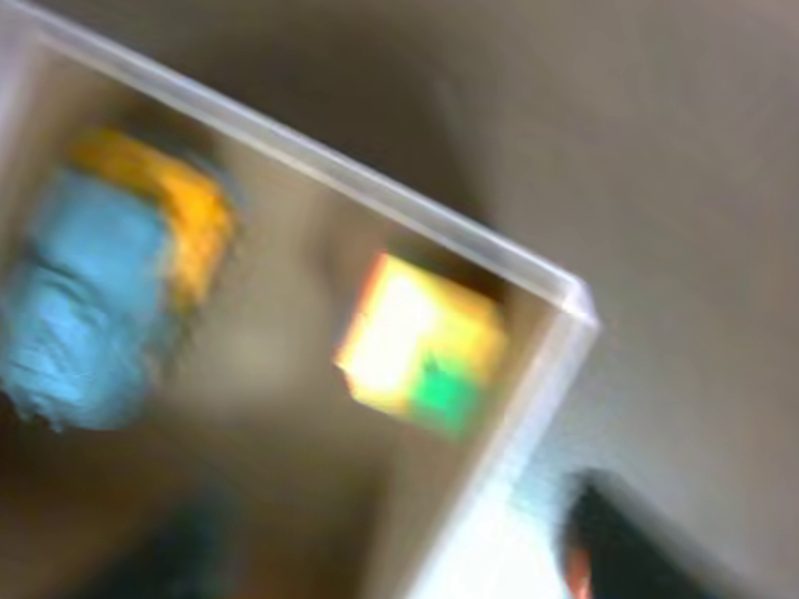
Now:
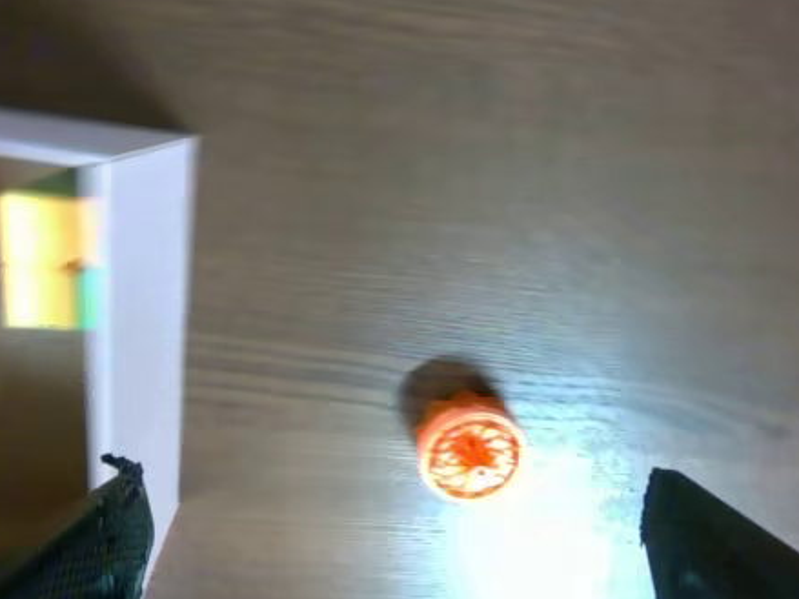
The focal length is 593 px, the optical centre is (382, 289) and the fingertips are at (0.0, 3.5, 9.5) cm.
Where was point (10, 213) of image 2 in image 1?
[390, 287]
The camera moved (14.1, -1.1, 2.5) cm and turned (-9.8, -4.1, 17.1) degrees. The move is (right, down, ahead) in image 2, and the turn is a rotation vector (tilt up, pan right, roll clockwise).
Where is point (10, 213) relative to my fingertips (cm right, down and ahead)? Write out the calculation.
In image 1: (390, 287)
Lens distortion: small
Corrected for the turn = (390, 287) rotated by (9.8, 4.1, -17.1) degrees = (416, 177)
Shift in x = 416 - 10 = 406 px
Pixels from centre = 416 - 382 = 34 px
Depth = (focal length * move right - pixels from centre * move ahead) / shift = (593 * 14.1 - 34 * 2.5) / 406 = (8361.3 - 85) / 406 = 8276.3 / 406 = 20.4 cm
Right of the camera ≈ -13.0 cm
Down from the camera ≈ -2.6 cm
Offset = (right, down, depth) - fingertips = (-13.0, -2.6, 20.4) - (0.0, 3.5, 9.5) = (-13.0, -6.1, 10.9) cm
Between the fingers? no
